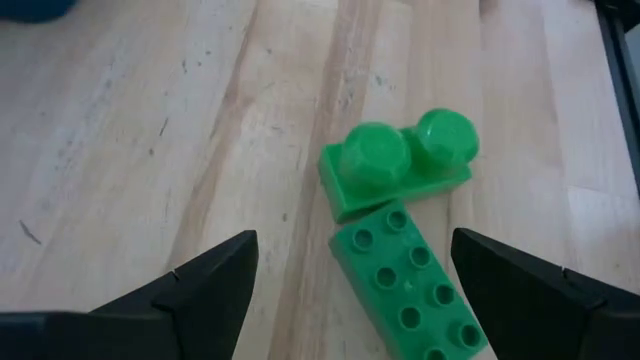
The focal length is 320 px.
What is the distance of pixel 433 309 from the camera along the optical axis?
0.117 metres

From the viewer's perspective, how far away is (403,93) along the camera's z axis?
179 mm

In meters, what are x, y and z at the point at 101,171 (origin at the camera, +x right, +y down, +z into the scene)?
(-0.096, -0.005, 0.140)

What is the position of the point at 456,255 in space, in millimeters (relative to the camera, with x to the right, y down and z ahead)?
(43, 23, 104)

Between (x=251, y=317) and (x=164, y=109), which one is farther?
(x=164, y=109)

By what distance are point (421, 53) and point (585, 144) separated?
0.109 meters

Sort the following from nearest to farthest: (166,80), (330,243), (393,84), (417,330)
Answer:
1. (417,330)
2. (330,243)
3. (166,80)
4. (393,84)

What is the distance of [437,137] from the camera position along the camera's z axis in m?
0.131

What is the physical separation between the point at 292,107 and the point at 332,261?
7.9cm

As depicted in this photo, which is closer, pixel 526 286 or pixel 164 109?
pixel 526 286

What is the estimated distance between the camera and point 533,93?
0.638 feet

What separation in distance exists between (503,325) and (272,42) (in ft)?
0.548

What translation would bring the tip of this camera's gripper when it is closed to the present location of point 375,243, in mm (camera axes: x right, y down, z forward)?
(10, 3, 11)

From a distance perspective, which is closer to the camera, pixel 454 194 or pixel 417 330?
pixel 417 330

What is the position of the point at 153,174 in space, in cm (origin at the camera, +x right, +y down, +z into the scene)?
(-7.5, -0.4, 14.3)

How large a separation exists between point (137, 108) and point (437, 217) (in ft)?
0.499

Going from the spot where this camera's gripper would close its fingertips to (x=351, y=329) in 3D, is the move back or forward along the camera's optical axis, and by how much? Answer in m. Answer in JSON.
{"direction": "forward", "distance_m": 0.022}

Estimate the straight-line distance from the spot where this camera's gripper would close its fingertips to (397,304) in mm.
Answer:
30

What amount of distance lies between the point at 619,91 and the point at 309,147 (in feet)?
0.679

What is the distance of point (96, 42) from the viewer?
0.533ft

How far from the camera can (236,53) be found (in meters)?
0.173

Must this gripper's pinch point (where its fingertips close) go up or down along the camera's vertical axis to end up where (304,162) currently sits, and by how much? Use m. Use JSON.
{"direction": "up", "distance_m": 0.029}

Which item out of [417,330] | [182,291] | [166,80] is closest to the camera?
[182,291]

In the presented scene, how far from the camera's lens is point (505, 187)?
0.549ft

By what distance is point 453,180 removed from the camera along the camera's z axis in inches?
5.65

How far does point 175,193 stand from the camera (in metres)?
0.141
